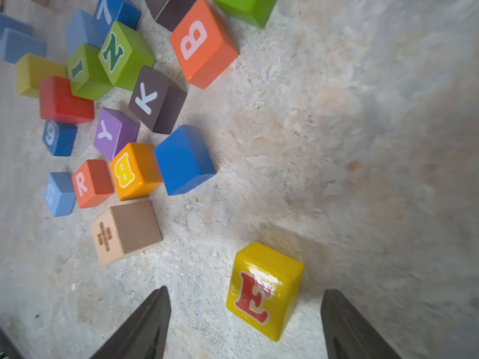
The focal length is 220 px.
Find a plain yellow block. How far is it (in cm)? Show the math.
Location: (33, 67)
Endpoints: (33, 97), (45, 58)
Apparent span = sqrt((45 - 33)^2 + (97 - 58)^2) = 41 px
Physical span: about 3.7 cm
Distance from the camera = focal length * physical span / apparent span = 220 * 3.7 / 41 = 19.9 cm
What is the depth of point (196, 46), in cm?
12.2
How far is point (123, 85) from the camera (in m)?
0.160
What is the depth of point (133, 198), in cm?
16.6
